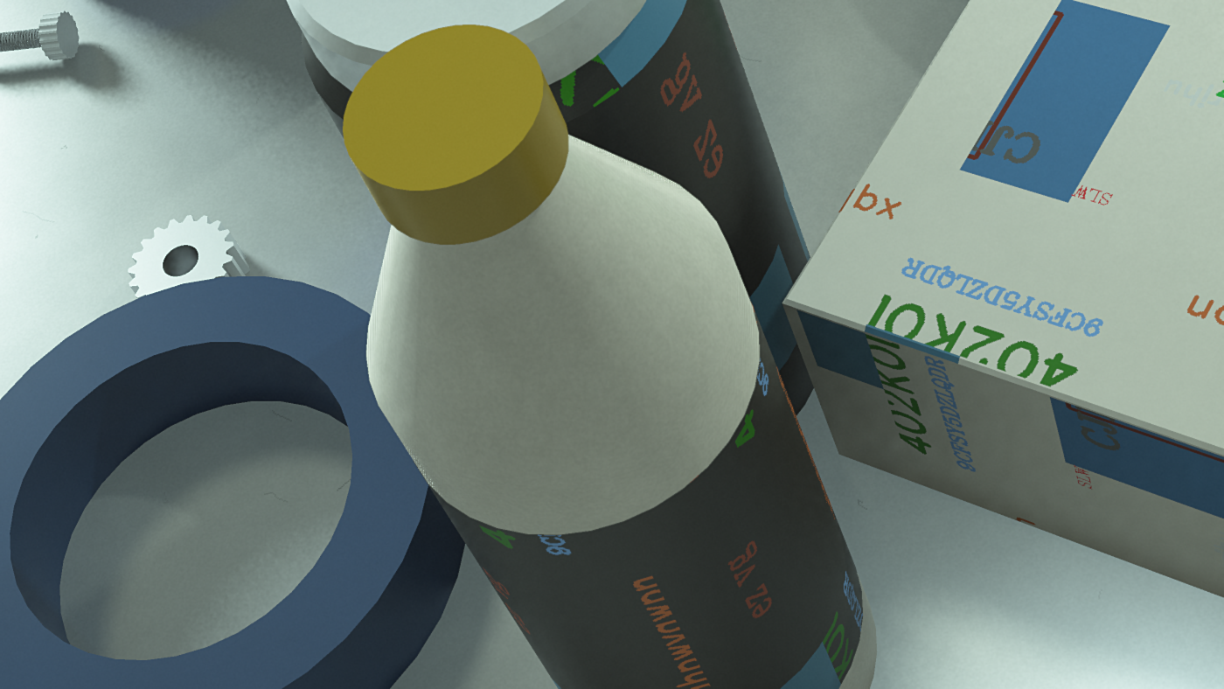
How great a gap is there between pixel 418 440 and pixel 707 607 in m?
0.063

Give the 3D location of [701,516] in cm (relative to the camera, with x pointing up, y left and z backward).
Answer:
(-2.7, -1.4, -40.9)

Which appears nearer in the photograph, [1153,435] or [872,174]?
[1153,435]

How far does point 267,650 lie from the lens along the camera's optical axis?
0.501m

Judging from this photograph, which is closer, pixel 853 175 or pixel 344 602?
pixel 344 602

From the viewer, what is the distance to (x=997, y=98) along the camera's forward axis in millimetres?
488

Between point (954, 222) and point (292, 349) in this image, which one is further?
point (292, 349)

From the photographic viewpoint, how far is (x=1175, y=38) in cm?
48.4

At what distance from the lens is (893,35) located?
0.578m

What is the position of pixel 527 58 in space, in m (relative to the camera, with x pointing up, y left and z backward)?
(0.041, 0.012, -0.364)

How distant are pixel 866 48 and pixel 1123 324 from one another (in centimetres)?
14.5

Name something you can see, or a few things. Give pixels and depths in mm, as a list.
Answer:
- bottle [592, 390]: 382 mm

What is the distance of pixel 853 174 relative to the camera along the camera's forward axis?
55.9 cm

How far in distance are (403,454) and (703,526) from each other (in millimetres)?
123

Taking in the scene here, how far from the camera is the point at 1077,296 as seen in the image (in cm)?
45.8

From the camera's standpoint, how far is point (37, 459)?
1.791 feet

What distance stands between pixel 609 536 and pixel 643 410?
2.7 centimetres

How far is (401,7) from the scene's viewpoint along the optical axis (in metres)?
0.423
